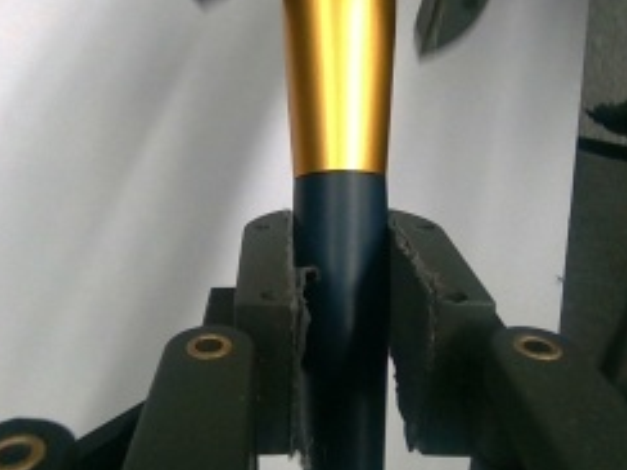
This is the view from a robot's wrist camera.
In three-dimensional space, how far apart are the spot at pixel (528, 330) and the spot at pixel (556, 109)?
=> 200mm
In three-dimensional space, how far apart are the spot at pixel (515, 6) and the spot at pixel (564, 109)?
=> 60mm
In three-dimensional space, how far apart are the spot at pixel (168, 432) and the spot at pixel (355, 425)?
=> 45mm
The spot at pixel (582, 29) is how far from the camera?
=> 267mm
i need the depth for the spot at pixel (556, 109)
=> 248mm
